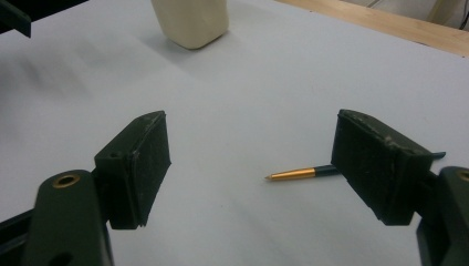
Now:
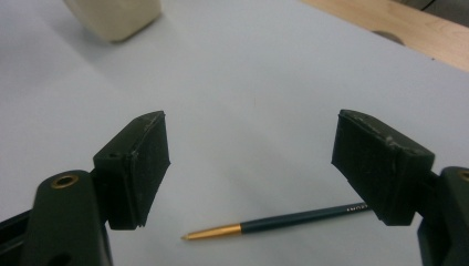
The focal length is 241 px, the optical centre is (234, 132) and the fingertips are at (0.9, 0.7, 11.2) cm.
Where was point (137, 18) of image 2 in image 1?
[213, 30]
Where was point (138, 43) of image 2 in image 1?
[211, 51]
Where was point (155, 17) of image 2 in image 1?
[224, 32]
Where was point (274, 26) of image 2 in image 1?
[322, 37]
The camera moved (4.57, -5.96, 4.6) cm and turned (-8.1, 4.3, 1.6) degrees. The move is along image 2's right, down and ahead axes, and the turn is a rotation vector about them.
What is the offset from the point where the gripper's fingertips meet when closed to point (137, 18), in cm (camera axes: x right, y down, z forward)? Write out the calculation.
Match in image 1: (213, 30)
Lens distortion: small
Without the rotation = (213, 30) rotated by (8.1, -4.3, -1.6) degrees = (189, -13)
Parallax in x = 189 - 137 = 52 px
Pixels from centre = 189 - 234 = -45 px
Depth = (focal length · move right - pixels from centre · move ahead) / parallax = (241 · 4.57 - (-45) · 4.6) / 52 = (1101.37 - (-207)) / 52 = 1308.37 / 52 = 25.2 cm
Right of the camera ≈ -10.2 cm
Down from the camera ≈ -12.1 cm
From the fingertips = (right, down, depth) - fingertips = (-10.2, -12.1, 25.2) - (0.9, 0.7, 11.2) = (-11.1, -12.8, 14.0) cm
Would closing now pinch that exact spot? no
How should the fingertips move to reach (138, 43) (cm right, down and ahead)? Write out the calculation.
Match in image 1: (211, 51)
Lens distortion: small
Without the rotation = (211, 51) rotated by (8.1, -4.3, -1.6) degrees = (188, 11)
Parallax in x = 188 - 138 = 50 px
Pixels from centre = 188 - 234 = -46 px
Depth = (focal length · move right - pixels from centre · move ahead) / parallax = (241 · 4.57 - (-46) · 4.6) / 50 = (1101.37 - (-211.6)) / 50 = 1312.97 / 50 = 26.3 cm
Right of the camera = (x - centre x) · depth / focal length = (138 - 234) · 26.3 / 241 = -10.5 cm
Down from the camera = (y - centre y) · depth / focal length = (43 - 132) · 26.3 / 241 = -9.7 cm
From the fingertips = (right, down, depth) - fingertips = (-10.5, -9.7, 26.3) - (0.9, 0.7, 11.2) = (-11.4, -10.4, 15.1) cm
Would closing now pinch that exact spot? no
